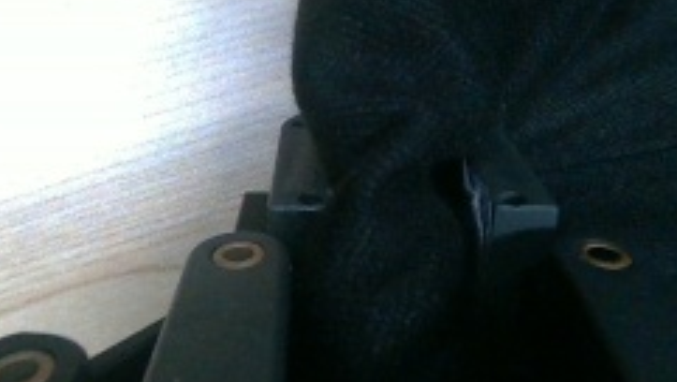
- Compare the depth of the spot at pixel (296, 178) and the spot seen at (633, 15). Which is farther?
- The spot seen at (633, 15).
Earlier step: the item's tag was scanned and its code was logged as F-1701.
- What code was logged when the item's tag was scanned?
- The code logged from the tag was F-1701.
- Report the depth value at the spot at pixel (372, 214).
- 78 mm.
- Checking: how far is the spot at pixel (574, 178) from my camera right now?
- 124 mm.
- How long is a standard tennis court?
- A standard tennis court is 23.77 metres (78 feet) long.
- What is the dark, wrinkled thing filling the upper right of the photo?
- Dark fabric
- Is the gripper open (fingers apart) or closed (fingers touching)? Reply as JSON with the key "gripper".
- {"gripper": "open"}
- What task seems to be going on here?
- The robot seems to be picking up or handling a soft, dark item on a table.
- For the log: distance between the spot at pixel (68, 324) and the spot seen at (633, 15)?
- 136 mm.
